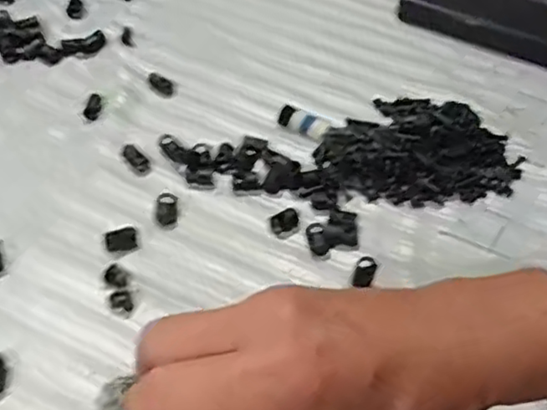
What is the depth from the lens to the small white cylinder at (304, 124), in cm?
47.9
